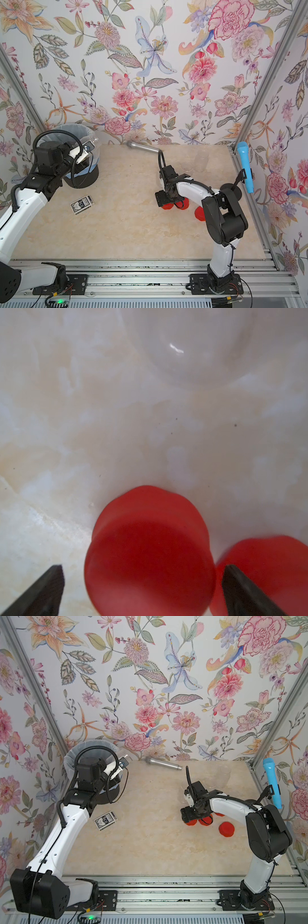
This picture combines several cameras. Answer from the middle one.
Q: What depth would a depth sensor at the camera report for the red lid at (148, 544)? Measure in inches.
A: 3
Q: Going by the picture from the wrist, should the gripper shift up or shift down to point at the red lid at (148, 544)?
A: up
